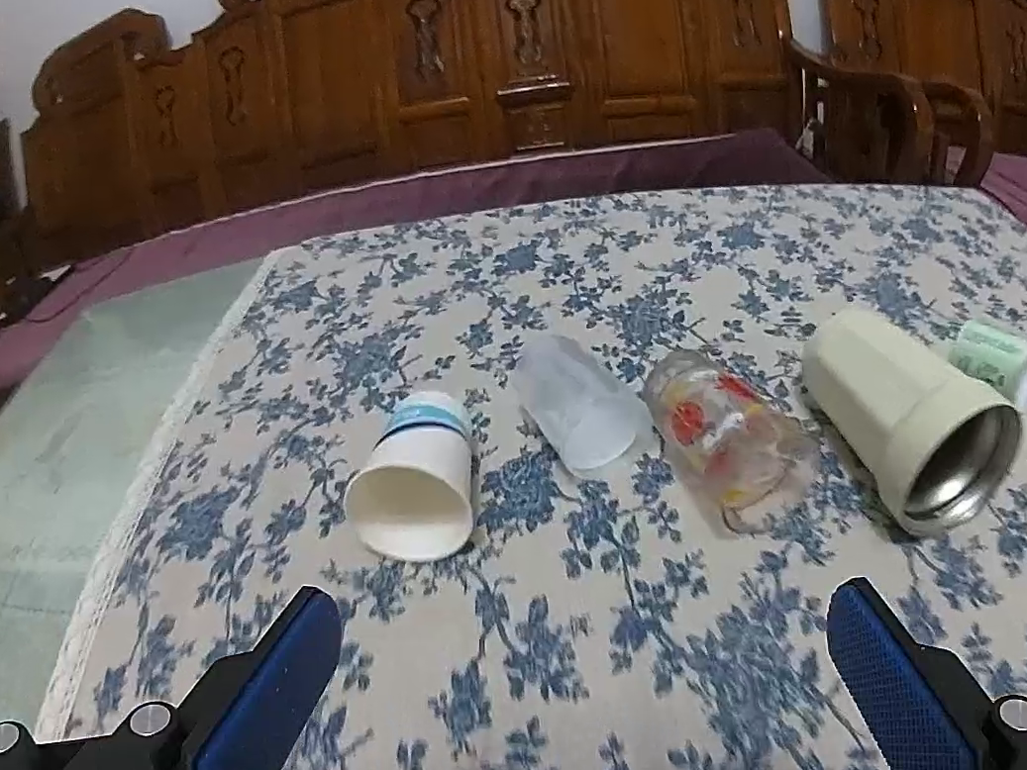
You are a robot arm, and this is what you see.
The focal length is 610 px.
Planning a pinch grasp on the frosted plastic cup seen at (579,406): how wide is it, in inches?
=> Roughly 2.2 inches.
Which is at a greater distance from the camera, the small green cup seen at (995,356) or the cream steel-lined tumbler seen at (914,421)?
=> The small green cup.
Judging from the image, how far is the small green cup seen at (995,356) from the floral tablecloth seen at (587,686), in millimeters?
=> Roughly 347 millimeters.
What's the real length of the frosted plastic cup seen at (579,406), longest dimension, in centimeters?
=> Roughly 9.6 centimeters.
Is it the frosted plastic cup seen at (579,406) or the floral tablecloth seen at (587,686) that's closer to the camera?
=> The floral tablecloth.
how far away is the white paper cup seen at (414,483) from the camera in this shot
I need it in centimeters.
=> Roughly 30.4 centimeters.
